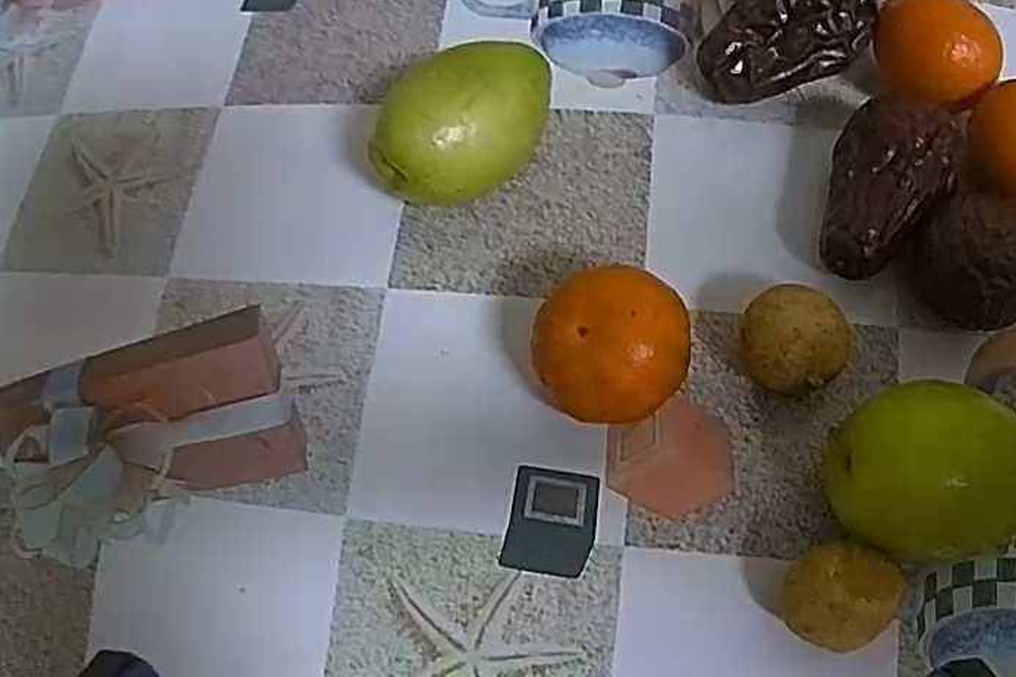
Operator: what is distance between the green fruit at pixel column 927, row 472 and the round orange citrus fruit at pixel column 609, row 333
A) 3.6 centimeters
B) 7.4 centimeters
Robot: B)
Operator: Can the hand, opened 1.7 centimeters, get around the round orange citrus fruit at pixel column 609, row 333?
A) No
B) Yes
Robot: A)
